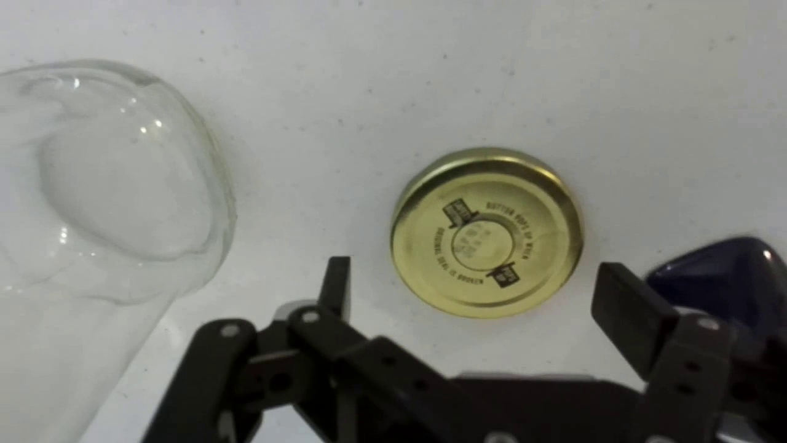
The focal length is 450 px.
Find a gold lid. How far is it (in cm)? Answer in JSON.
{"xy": [487, 228], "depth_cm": 15.4}
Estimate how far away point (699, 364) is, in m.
0.091
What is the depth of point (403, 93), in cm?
14.3
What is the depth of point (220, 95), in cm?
15.0
